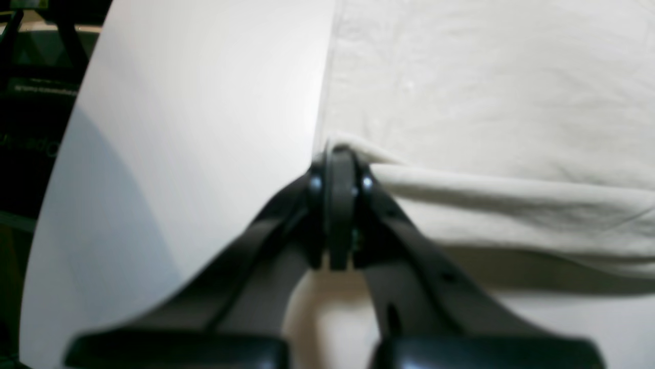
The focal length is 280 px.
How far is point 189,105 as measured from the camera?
0.227 m

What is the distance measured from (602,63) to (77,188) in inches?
17.71

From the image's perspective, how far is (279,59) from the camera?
23.9 centimetres

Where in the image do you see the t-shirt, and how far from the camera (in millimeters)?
(486, 103), 232 millimeters

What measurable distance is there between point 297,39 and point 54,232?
0.243 meters

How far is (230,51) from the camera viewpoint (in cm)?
24.0

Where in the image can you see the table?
(204, 103)

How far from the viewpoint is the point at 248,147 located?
0.721ft

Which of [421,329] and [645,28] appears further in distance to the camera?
[645,28]

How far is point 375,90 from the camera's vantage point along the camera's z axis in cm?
23.4

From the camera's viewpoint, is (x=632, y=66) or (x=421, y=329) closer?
(x=421, y=329)

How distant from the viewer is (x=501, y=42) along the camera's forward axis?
0.246 metres

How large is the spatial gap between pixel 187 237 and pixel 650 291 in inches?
13.32

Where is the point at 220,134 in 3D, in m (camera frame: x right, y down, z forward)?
(-0.090, -0.042, 0.222)

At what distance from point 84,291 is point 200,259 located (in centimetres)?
8.3

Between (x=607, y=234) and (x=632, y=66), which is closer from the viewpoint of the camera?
(x=607, y=234)

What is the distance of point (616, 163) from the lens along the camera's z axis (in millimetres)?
220

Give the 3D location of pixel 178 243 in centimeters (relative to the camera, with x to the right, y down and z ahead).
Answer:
(-11.2, 4.1, 20.2)

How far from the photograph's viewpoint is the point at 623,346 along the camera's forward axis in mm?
187
